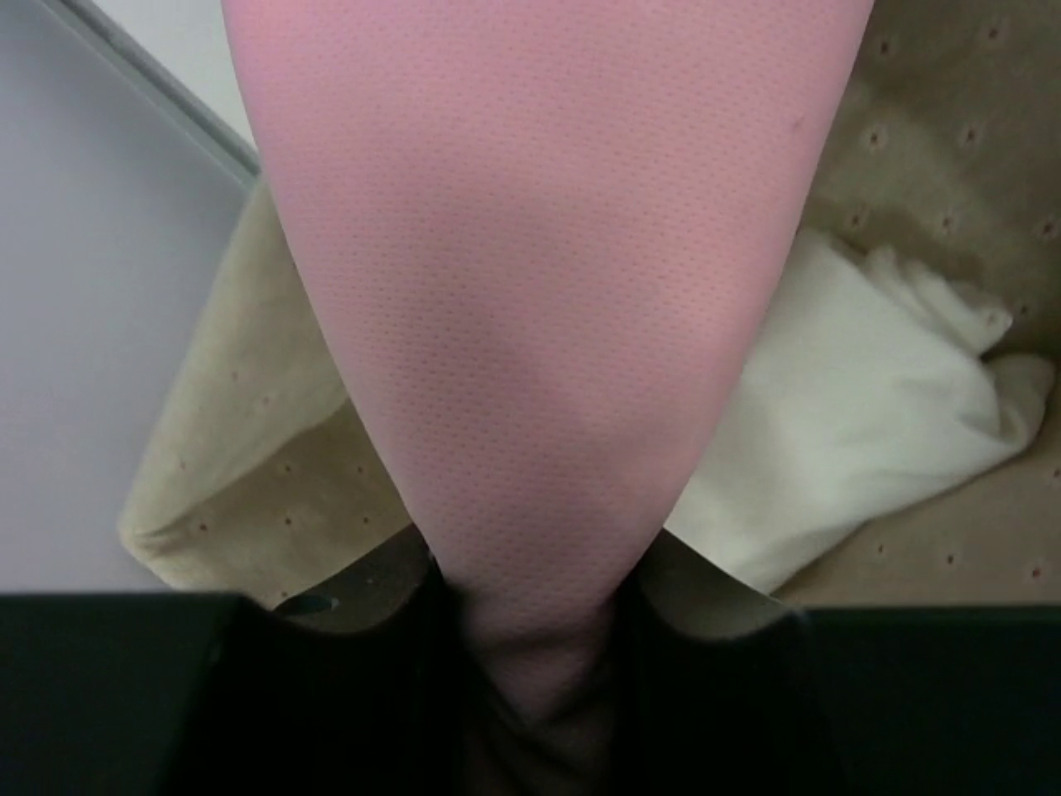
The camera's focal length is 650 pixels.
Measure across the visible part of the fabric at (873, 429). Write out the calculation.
Actual size ≈ 12.7 cm
Edge pixels: (813, 560), (942, 279)
Apparent size = √((942 - 813)² + (560 - 279)²) = 309 px
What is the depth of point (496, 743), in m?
0.102
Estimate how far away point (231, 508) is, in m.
0.278
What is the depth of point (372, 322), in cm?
8.9
